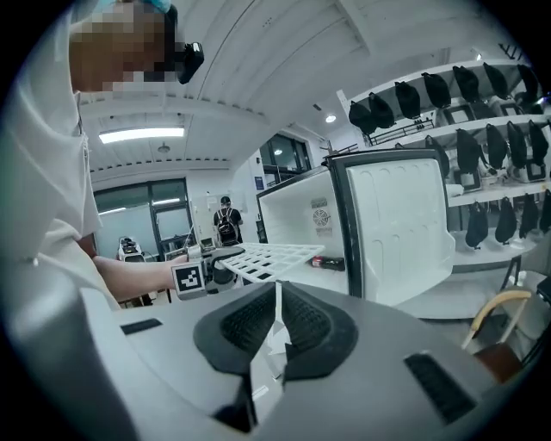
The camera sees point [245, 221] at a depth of 3.37 m.
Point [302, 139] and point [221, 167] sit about 4.23 m from each other.
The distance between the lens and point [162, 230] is 2.48 m.
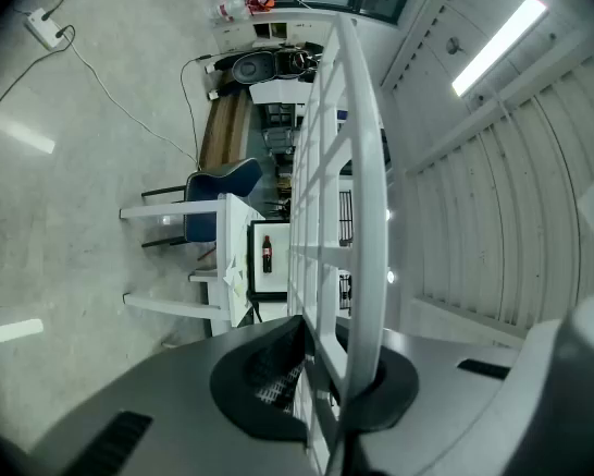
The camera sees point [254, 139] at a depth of 2.91 m.
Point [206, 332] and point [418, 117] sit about 3.97 m from each other.
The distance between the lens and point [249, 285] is 0.89 m.
